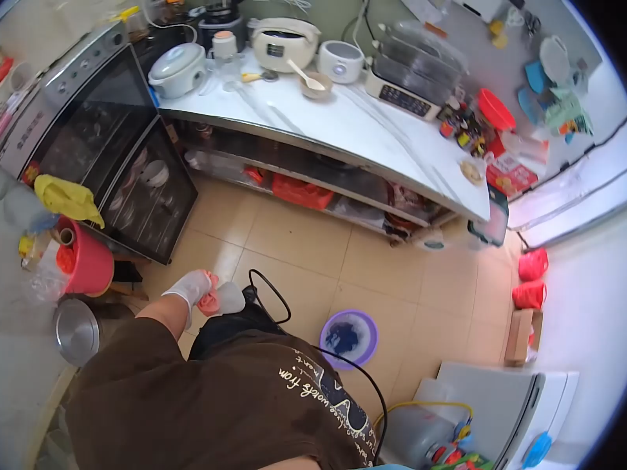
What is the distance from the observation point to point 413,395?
1225 mm

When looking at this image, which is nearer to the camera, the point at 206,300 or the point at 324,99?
the point at 206,300

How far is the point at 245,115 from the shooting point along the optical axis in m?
0.77

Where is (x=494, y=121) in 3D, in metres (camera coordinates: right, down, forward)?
(0.847, -0.512, 0.773)

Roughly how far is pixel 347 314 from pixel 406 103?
113.0 centimetres

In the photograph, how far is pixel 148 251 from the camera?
1066 mm

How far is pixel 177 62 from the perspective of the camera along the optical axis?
0.64 meters

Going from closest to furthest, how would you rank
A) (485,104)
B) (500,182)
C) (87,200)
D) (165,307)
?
(165,307) → (87,200) → (485,104) → (500,182)

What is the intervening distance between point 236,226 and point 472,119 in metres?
1.45

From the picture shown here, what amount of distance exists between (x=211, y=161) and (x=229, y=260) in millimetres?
608

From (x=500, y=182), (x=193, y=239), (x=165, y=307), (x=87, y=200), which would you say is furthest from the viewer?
(x=193, y=239)

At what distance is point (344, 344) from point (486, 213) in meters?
1.02

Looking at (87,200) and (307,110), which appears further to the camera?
(307,110)

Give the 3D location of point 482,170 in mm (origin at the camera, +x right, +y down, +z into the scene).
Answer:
(762, -287, 849)

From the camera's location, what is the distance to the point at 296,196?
130.3 centimetres

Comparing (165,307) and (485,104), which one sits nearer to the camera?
(165,307)

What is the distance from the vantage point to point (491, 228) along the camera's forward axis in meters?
0.94

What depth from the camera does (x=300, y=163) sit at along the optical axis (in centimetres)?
111.2

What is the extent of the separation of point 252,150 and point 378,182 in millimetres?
633

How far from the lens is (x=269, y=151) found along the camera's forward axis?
1089 mm

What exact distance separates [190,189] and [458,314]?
2.04 metres

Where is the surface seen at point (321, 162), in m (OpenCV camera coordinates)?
(0.040, -0.341, 1.096)

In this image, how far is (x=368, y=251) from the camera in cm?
150.5
